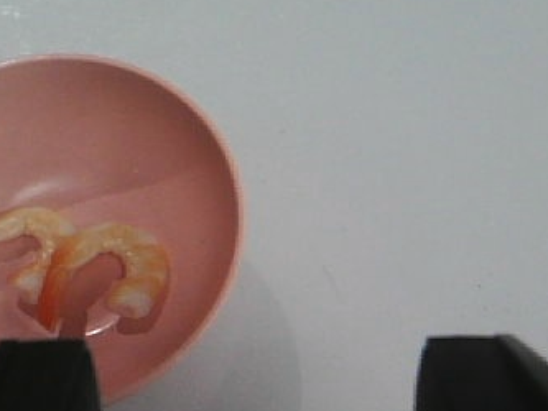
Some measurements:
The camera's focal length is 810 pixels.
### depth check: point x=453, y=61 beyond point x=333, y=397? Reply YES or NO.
YES.

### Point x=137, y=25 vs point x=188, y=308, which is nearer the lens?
Point x=188, y=308.

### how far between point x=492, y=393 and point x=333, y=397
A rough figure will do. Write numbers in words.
Two hundred twenty-five millimetres.

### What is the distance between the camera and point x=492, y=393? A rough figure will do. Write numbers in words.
Ninety-nine millimetres.

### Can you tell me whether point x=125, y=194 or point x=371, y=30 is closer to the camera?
Point x=125, y=194.

